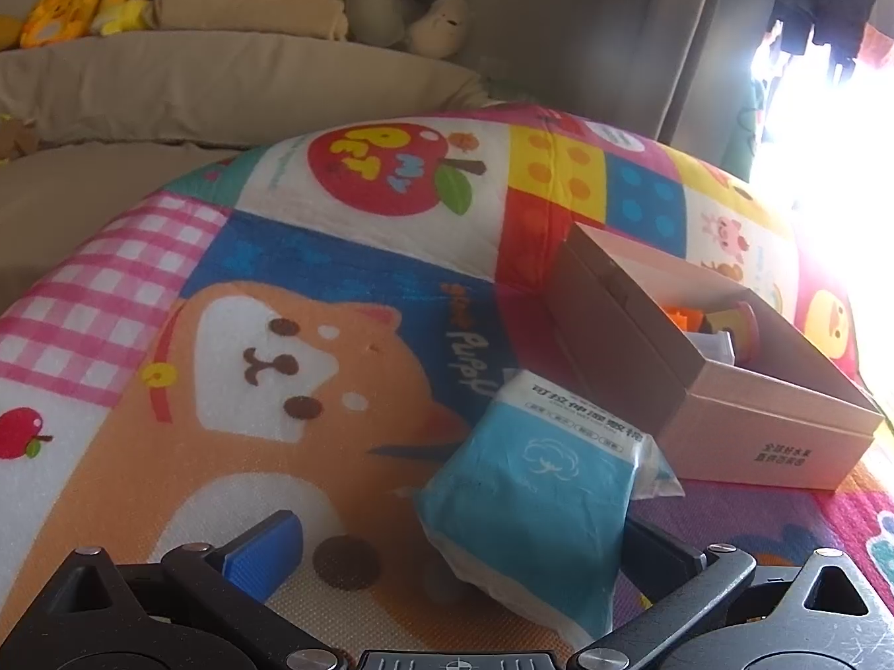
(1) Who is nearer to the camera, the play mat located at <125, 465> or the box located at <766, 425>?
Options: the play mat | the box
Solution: the play mat
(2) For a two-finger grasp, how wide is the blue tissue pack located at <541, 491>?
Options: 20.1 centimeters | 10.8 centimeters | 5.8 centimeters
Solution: 5.8 centimeters
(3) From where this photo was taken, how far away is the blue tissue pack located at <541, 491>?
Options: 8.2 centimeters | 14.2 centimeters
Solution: 14.2 centimeters
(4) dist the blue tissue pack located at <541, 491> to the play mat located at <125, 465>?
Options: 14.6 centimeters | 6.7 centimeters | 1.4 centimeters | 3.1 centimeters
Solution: 14.6 centimeters
